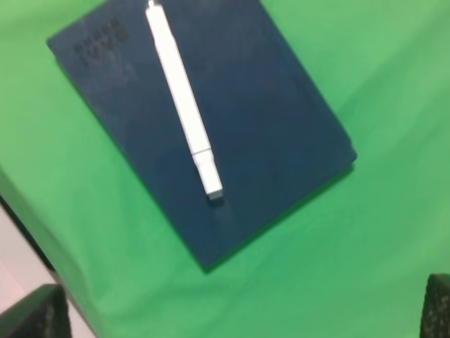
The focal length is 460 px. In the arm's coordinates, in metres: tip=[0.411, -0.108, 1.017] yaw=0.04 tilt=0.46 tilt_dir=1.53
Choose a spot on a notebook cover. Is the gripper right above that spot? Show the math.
Notebook cover: pixel (280, 144)
Spot straight below the gripper: (207, 239)
Offset right in the image ≈ 0.059 m
Offset up in the image ≈ 0.078 m
Image right, in the arm's axes = (cos(yaw), sin(yaw)) = (cos(0.04), sin(0.04)) = (0.999, 0.040)
Image up, in the arm's axes = (-sin(yaw), cos(yaw)) = (-0.040, 0.999)
Move = offset right · image right + offset up · image up = 0.059 · (0.999, 0.040) + 0.078 · (-0.040, 0.999) = (0.056, 0.080) m
Target = tip + move = (0.411, -0.108) + (0.056, 0.080) = (0.467, -0.028) m
Distance to move = √(0.056² + 0.080²) = 0.098 m
Lined up (within 0.02 m)? 0.098 ≥ 0.02, so no
